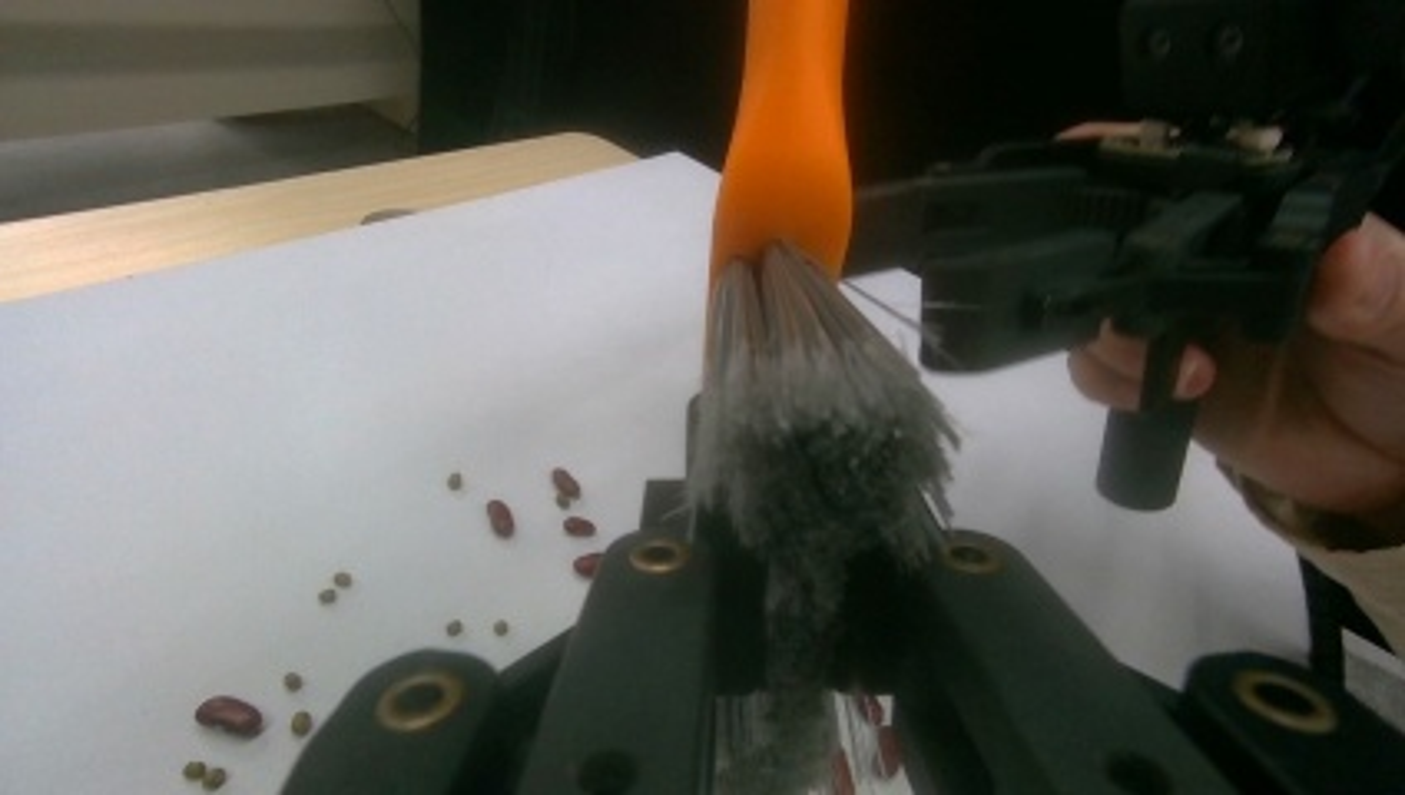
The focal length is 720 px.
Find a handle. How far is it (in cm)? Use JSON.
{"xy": [786, 150], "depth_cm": 11.8}
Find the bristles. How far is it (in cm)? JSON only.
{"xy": [820, 442], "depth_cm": 7.2}
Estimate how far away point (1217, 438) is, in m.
0.219
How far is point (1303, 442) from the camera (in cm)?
20.5
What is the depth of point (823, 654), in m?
0.079
